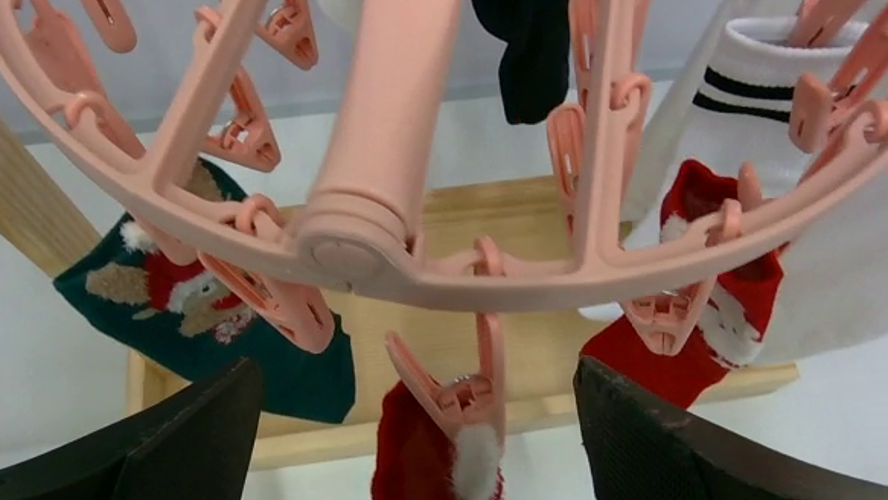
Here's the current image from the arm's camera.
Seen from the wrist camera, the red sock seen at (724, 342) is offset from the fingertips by 0.13 m to the right.
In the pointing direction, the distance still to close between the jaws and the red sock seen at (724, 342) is 0.06 m.
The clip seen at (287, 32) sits 0.17 m from the gripper's fingertips.
